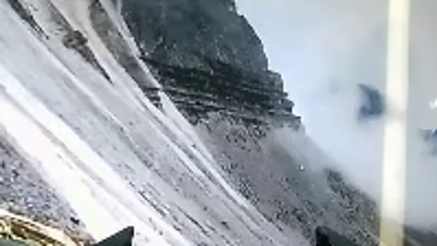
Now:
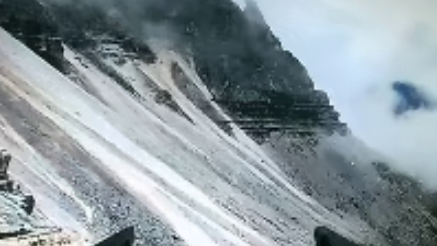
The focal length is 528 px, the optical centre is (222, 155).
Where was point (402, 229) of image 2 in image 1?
out of view
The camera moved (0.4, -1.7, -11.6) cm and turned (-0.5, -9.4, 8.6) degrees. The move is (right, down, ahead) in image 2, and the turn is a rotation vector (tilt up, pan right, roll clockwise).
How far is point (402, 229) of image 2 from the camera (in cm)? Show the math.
Match in image 1: out of view, so can't triangulate
Depth ≈ 51.7 cm
